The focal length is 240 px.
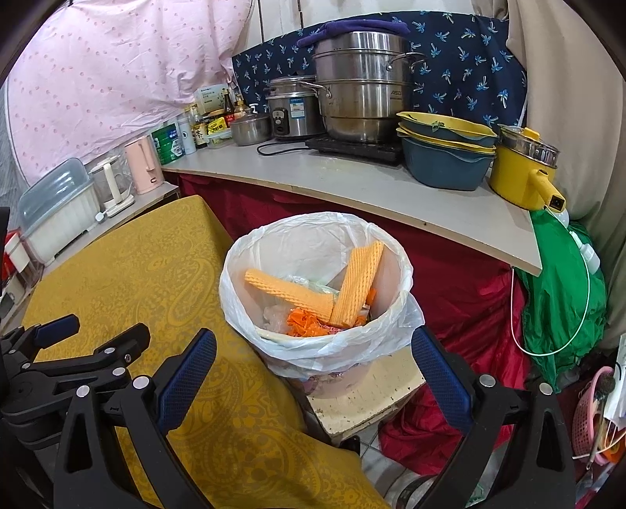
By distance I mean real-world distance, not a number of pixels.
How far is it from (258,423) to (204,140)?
1248 mm

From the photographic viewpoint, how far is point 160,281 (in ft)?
1.107

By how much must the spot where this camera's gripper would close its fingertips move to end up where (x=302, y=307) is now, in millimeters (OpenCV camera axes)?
(-18, 23, 192)

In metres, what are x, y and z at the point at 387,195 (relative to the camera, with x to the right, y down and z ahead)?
(0.135, -0.125, 0.423)

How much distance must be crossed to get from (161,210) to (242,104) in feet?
2.704

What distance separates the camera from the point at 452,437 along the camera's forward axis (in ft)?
1.671

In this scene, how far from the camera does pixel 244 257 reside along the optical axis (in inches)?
13.65

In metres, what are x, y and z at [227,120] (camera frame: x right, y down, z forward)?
(-0.452, -0.736, 1.038)

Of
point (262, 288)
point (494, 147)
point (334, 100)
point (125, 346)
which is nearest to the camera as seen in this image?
point (125, 346)

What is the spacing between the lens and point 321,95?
533 millimetres

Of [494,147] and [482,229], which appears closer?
[482,229]

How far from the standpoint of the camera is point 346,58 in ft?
1.377

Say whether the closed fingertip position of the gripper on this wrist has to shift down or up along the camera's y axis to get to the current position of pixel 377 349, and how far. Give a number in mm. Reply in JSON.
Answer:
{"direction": "down", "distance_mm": 61}

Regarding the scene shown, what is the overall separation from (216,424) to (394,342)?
0.718ft

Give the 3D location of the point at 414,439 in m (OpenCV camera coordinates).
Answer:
(0.320, 0.569, 0.581)

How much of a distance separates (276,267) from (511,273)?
0.513 metres

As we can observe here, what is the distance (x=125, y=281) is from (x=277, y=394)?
343 millimetres

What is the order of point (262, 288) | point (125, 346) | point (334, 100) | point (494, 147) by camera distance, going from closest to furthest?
point (125, 346)
point (262, 288)
point (494, 147)
point (334, 100)

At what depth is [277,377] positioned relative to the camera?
28.8 cm

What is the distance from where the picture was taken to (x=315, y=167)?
0.567 meters

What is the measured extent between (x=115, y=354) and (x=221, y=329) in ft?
0.571

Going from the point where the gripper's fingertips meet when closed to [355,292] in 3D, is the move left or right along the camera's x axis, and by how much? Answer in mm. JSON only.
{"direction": "right", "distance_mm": 52}

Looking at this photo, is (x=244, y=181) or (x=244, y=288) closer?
(x=244, y=288)

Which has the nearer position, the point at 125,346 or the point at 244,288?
the point at 125,346

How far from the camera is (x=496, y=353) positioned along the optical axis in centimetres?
43.9

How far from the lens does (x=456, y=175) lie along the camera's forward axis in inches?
15.99

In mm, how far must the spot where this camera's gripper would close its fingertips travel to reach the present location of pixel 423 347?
59
